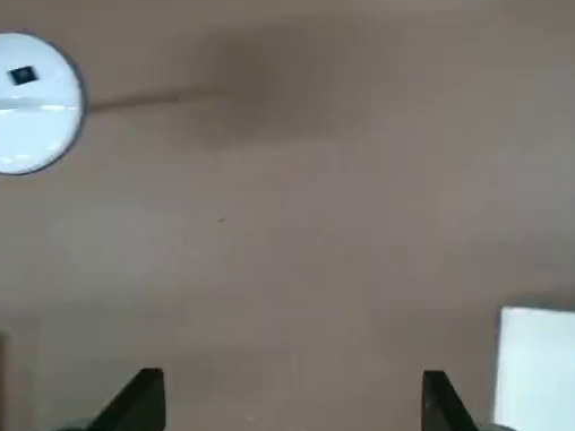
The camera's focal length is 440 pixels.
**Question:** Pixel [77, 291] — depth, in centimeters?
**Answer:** Around 45.2 cm.

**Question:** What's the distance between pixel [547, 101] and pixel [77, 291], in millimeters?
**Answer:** Around 497 mm.

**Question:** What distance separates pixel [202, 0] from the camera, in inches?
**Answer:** Around 17.8 in.

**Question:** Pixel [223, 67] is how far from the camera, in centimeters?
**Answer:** Around 44.5 cm.

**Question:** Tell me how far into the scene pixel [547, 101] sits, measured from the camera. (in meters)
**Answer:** Around 0.405 m.

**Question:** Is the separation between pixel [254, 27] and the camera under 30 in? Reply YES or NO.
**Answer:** YES.

